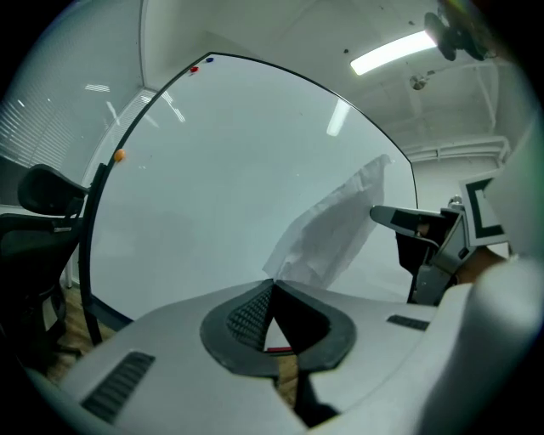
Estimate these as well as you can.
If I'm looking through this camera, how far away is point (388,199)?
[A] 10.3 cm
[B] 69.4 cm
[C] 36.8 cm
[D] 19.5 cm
[C] 36.8 cm
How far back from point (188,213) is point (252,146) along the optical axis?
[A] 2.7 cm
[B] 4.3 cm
[B] 4.3 cm
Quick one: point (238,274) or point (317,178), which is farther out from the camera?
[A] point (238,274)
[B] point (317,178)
[B] point (317,178)
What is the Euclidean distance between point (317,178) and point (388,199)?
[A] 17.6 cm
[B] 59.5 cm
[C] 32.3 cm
[C] 32.3 cm
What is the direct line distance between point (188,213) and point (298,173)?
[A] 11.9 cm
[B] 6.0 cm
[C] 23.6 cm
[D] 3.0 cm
[C] 23.6 cm
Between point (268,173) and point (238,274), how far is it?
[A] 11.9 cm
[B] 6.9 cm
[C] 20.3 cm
[C] 20.3 cm
